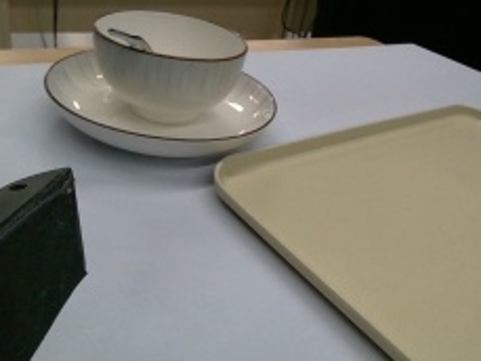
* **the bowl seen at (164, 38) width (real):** 101 mm
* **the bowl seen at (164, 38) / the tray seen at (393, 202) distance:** 235 mm
